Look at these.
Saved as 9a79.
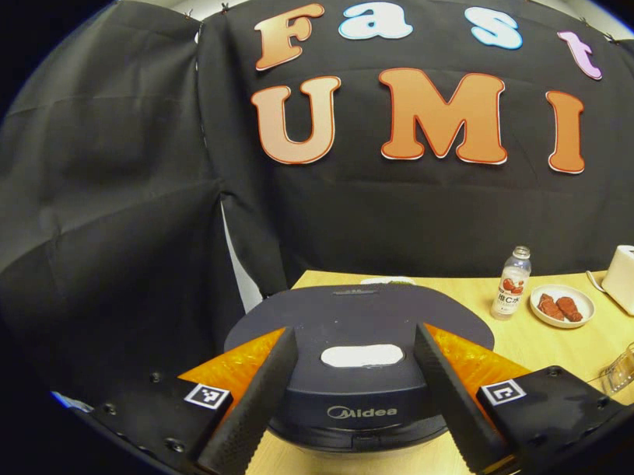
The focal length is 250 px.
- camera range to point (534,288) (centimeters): 48.9
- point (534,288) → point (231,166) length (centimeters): 109.1
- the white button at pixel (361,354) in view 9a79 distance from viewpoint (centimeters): 13.6
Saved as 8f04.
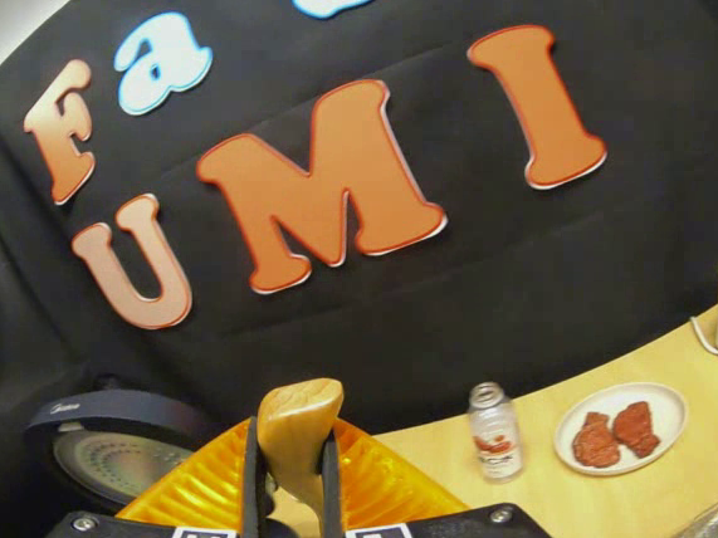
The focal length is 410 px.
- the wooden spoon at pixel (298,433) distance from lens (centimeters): 11.6
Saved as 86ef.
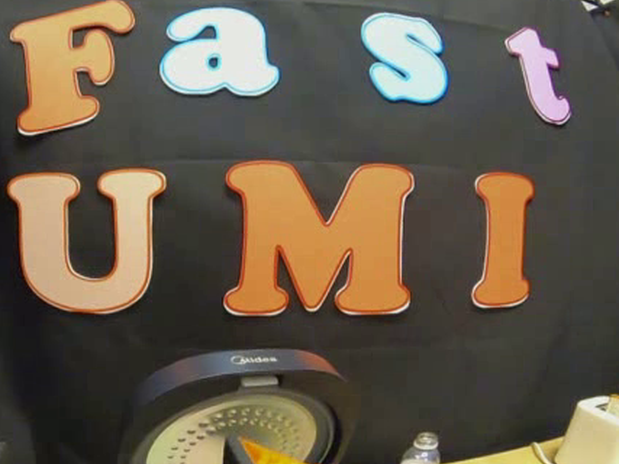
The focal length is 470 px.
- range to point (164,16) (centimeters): 83.5
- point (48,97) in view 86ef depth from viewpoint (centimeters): 77.4
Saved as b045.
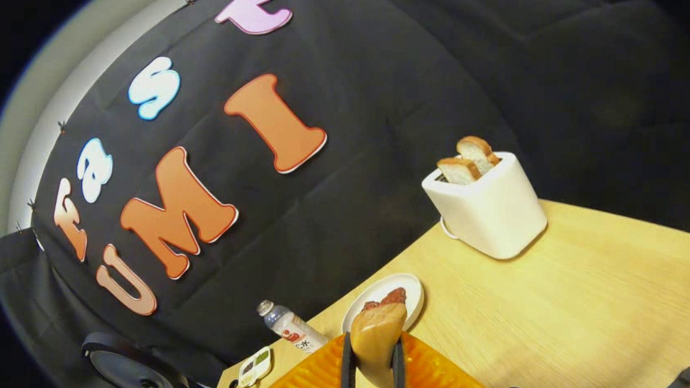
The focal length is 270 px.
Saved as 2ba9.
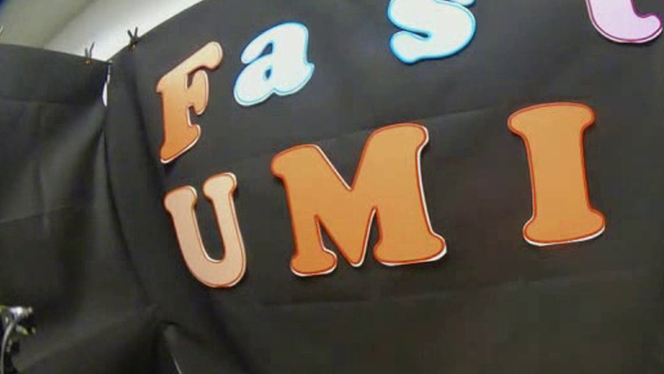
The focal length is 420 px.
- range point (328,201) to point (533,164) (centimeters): 42.8
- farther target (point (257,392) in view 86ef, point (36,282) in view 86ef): point (36,282) in view 86ef
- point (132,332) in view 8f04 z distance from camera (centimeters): 86.2
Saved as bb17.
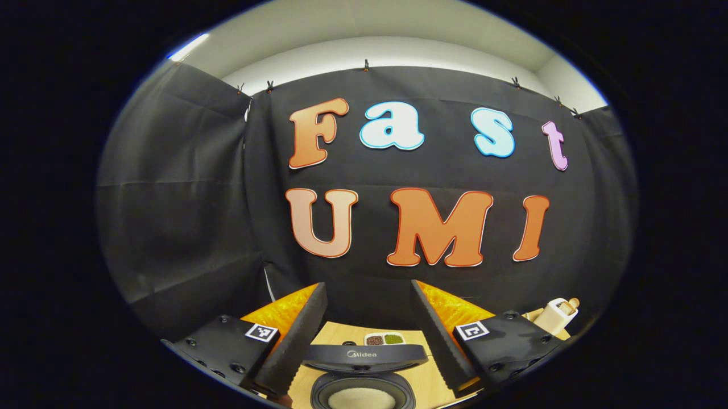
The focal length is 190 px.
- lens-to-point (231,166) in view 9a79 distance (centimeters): 84.1
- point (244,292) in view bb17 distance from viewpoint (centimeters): 61.5
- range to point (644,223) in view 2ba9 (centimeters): 60.7
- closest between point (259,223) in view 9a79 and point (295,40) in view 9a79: point (295,40) in view 9a79
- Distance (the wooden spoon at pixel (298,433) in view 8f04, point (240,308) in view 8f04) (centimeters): 67.0
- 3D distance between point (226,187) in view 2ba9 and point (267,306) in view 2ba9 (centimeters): 33.5
